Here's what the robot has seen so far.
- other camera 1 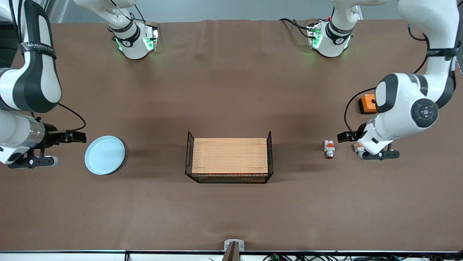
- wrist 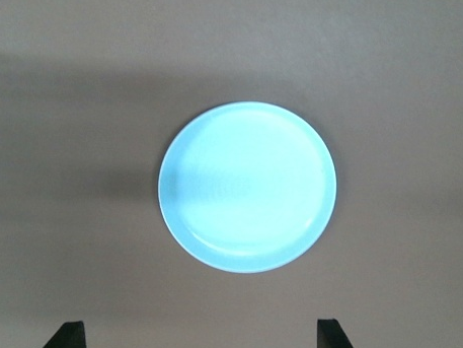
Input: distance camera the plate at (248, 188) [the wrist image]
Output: 0.413 metres
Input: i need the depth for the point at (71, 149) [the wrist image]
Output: 0.400 metres
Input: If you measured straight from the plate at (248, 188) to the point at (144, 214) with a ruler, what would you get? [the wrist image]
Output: 0.116 metres
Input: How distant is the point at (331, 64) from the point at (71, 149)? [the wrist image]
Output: 0.274 metres
